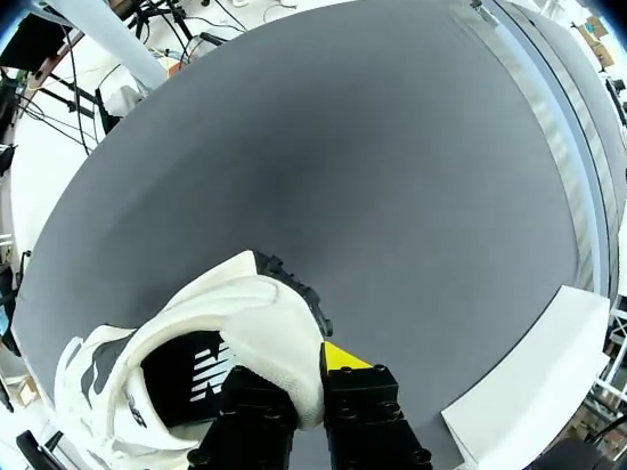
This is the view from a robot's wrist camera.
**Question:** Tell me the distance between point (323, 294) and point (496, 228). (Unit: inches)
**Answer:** Approximately 10.7 inches.

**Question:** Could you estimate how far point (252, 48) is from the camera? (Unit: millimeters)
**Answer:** Approximately 262 millimeters.

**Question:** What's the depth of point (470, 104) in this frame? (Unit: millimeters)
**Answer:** Approximately 277 millimeters.

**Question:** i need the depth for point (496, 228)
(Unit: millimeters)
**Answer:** Approximately 280 millimeters.

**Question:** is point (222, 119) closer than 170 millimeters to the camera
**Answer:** Nope.

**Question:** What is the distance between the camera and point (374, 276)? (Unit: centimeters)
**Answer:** Approximately 27.2 centimeters.

